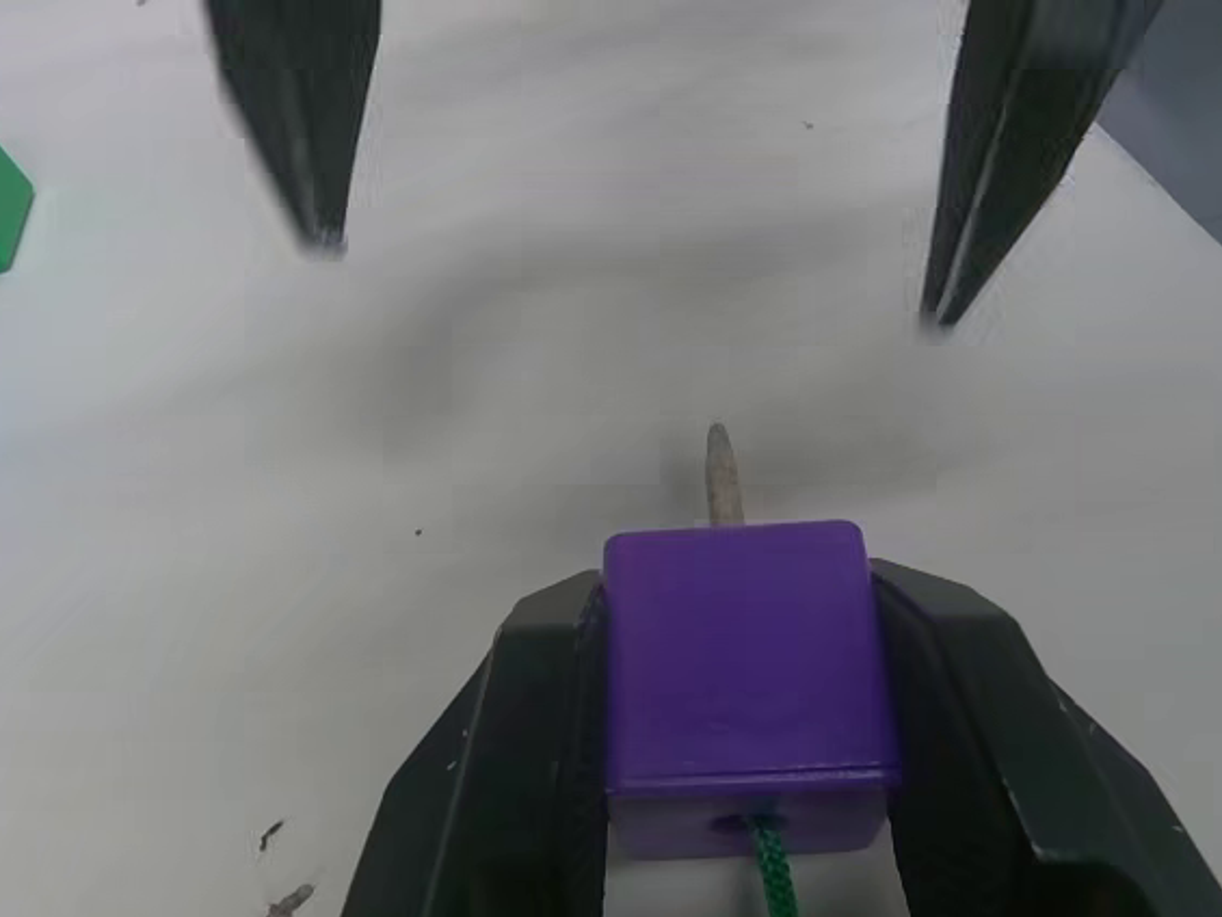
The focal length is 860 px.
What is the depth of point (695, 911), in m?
0.095
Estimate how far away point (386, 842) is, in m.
0.063
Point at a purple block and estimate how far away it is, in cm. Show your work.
Location: (742, 678)
Edges: (741, 526), (754, 818)
Apparent span = sqrt((754 - 741)^2 + (818 - 526)^2) = 292 px
Real span: about 2.9 cm
Depth = focal length * real span / apparent span = 860 * 2.9 / 292 = 8.5 cm
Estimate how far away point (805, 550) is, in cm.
9.0
